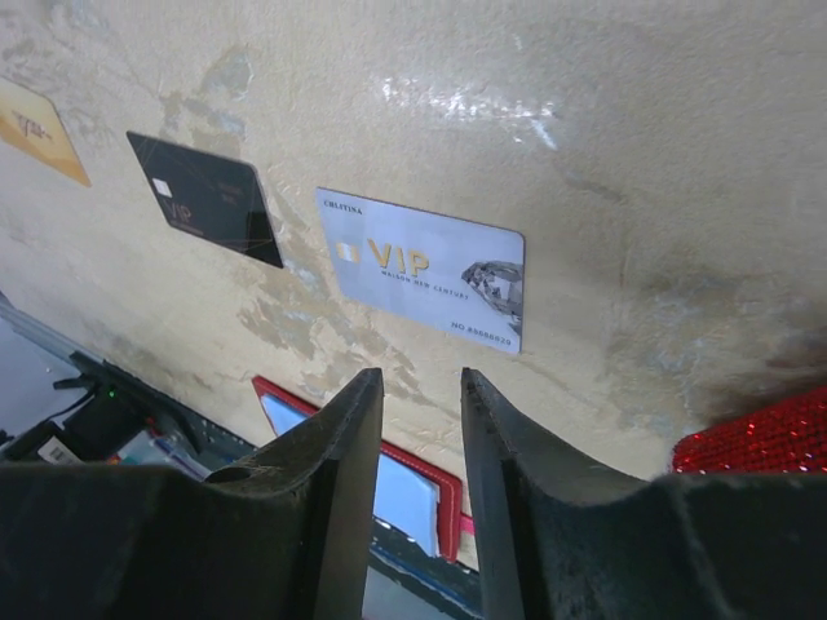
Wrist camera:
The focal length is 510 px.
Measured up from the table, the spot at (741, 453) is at 1.0 in.
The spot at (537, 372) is 0.0 in above the table.
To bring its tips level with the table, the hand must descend 1.8 in.
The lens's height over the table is 4.9 in.
